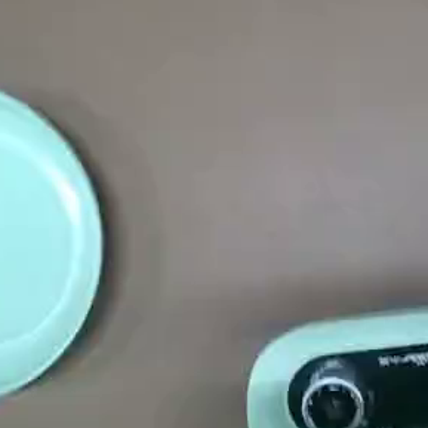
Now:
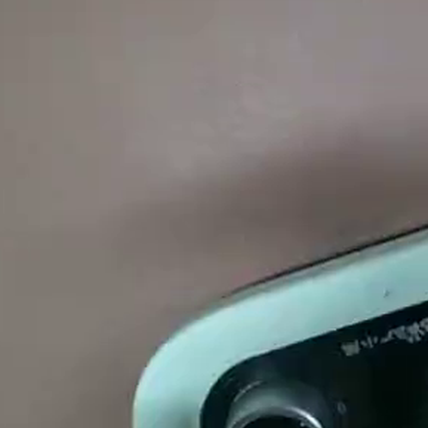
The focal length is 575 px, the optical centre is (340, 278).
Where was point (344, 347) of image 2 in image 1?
[380, 359]
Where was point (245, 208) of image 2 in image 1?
[332, 272]
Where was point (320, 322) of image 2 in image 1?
[370, 342]
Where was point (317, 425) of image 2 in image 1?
[360, 398]
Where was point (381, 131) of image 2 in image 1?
[423, 243]
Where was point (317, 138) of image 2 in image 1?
[385, 240]
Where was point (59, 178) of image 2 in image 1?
[228, 232]
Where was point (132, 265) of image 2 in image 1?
[257, 292]
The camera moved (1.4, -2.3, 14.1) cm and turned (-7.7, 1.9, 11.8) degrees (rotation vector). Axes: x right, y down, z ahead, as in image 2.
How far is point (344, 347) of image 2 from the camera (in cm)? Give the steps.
Same point in image 1: (380, 359)
Lens distortion: small
Corrected for the turn = (380, 359) rotated by (7.7, -1.9, -11.8) degrees = (368, 274)
Parallax in y = 274 − 347 = -73 px
Pixels from centre = 274 − 278 = -4 px
Depth = (focal length × move down − pixels from centre × move ahead) / parallax = (575 × (-2.3) − (-4) × 14.1) / (-73) = (-1322.5 − (-56.4)) / (-73) = -1266.1 / (-73) = 17.3 cm
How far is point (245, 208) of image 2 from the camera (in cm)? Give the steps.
Same point in image 1: (332, 272)
Lens distortion: small
Corrected for the turn = (332, 272) rotated by (7.7, -1.9, -11.8) degrees = (304, 198)
Parallax in x = 304 − 245 = 59 px
Pixels from centre = 304 − 340 = -36 px
Depth = (focal length × move right − pixels from centre × move ahead) / parallax = (575 × 1.4 − (-36) × 14.1) / 59 = (805 − (-507.6)) / 59 = 1312.6 / 59 = 22.2 cm
